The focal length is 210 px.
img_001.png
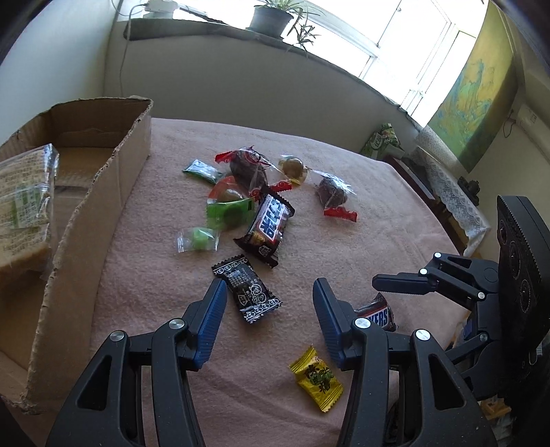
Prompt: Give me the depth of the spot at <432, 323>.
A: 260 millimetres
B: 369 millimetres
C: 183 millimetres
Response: C

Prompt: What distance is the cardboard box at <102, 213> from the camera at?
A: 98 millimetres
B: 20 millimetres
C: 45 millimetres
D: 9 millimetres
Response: A

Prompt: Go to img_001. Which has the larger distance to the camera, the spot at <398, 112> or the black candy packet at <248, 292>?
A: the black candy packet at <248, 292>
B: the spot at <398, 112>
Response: B

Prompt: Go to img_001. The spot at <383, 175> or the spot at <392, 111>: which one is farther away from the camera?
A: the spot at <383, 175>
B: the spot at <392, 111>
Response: B

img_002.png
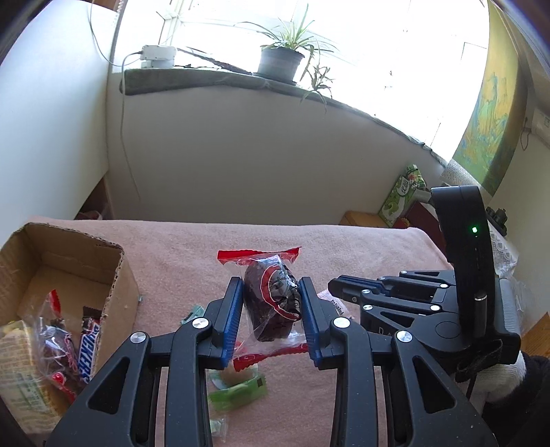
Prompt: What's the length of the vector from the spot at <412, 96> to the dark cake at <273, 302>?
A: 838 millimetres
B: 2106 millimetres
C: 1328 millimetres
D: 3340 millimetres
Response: B

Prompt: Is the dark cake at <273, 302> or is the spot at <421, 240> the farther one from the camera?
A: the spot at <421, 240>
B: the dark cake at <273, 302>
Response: A

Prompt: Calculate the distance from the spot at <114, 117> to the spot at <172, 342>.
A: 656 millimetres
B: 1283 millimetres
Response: A

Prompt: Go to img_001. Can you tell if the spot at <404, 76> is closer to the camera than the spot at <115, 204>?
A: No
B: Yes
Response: A

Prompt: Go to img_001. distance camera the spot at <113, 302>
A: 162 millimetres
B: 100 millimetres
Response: B

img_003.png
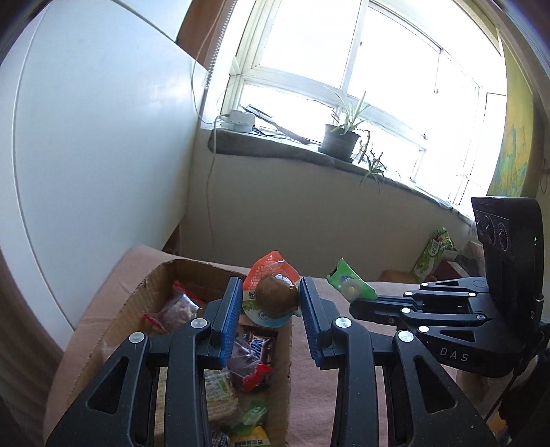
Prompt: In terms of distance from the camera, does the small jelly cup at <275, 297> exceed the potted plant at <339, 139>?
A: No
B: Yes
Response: A

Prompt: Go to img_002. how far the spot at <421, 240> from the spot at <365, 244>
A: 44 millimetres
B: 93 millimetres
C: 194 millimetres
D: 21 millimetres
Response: C

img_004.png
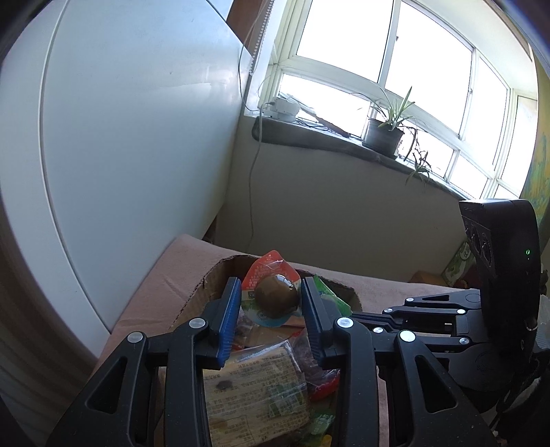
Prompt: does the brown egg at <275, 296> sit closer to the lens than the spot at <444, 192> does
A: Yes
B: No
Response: A

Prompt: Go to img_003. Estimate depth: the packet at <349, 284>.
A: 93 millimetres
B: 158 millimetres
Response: B

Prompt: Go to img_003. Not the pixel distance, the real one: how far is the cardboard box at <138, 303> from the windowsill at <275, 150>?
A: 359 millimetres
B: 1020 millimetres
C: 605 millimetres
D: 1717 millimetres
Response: C

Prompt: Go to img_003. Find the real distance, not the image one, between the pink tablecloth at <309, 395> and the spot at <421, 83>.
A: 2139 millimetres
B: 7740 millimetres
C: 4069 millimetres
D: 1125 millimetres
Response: A

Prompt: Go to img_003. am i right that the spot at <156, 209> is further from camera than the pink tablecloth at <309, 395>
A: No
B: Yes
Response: B

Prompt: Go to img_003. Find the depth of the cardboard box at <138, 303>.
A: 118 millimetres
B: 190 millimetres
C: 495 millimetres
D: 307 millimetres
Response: B

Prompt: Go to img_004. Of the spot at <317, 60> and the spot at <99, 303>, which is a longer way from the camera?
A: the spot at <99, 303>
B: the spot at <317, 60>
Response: B

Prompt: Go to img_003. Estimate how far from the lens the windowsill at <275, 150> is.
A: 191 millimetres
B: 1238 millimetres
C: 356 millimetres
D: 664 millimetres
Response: D

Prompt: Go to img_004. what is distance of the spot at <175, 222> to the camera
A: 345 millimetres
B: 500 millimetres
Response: A

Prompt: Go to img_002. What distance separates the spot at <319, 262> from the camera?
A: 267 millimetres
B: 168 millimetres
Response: A

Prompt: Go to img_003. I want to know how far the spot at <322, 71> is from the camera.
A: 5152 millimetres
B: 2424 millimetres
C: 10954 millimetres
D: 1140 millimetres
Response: D

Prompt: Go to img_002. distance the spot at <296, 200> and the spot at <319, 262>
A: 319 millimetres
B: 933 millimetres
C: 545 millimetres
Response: C

